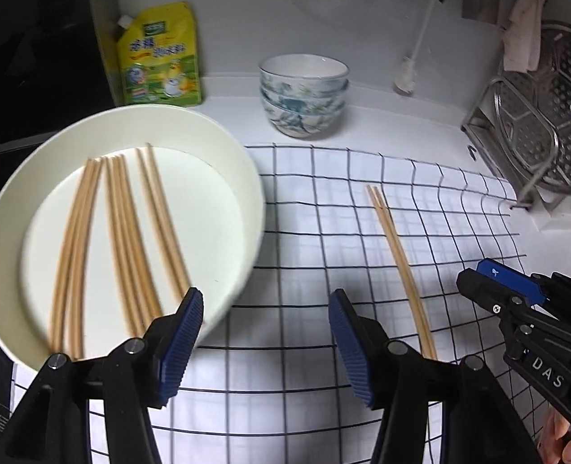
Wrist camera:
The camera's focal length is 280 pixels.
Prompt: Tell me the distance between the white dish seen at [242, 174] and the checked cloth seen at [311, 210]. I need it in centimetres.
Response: approx. 9.6cm

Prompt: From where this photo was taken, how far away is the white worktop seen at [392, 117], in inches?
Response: approx. 17.8in

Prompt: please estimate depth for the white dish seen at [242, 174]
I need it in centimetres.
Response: approx. 24.6cm

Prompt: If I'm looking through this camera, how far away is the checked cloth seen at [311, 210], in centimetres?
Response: approx. 30.7cm

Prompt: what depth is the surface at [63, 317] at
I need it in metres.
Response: approx. 0.178m

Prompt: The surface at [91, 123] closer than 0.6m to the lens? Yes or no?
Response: yes

